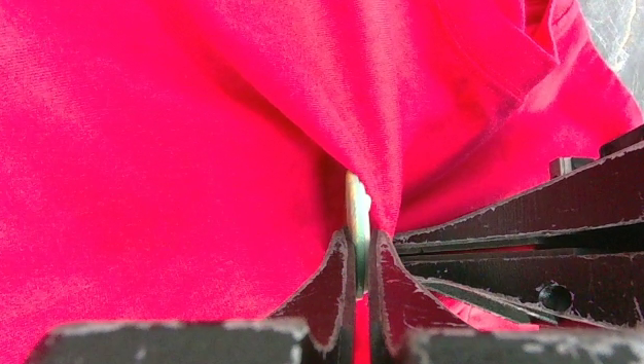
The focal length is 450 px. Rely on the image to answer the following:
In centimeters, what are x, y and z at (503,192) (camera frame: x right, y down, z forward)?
(8.1, 0.5, 19.0)

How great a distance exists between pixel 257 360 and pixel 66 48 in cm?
12.6

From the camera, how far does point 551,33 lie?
0.198 metres

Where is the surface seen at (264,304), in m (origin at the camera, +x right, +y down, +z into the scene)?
(-0.019, 0.042, 0.155)

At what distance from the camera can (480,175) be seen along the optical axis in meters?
0.188

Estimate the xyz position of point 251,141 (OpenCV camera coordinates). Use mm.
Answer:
(-23, -13, 152)

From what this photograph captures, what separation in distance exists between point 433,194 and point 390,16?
0.072 metres

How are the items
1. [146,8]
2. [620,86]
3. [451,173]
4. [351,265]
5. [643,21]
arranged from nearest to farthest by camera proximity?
[351,265], [146,8], [451,173], [620,86], [643,21]

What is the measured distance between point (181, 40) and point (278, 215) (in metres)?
0.063

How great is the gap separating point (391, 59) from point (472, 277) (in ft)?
0.278

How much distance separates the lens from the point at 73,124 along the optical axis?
13.0cm

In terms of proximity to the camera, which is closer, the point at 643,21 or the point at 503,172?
the point at 503,172

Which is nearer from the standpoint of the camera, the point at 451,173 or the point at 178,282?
the point at 178,282

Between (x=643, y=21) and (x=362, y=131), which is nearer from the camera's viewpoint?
(x=362, y=131)

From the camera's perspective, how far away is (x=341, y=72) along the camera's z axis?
5.92 inches

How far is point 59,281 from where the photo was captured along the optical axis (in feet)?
0.427

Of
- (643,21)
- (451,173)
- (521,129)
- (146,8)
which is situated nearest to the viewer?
(146,8)

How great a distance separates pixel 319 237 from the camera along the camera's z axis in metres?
0.163

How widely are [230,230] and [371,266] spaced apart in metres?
0.060

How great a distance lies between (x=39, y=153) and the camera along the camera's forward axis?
0.415 feet

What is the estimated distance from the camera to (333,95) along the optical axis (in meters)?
0.148

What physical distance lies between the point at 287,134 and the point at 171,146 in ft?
0.121

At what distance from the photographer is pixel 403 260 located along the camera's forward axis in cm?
16.0
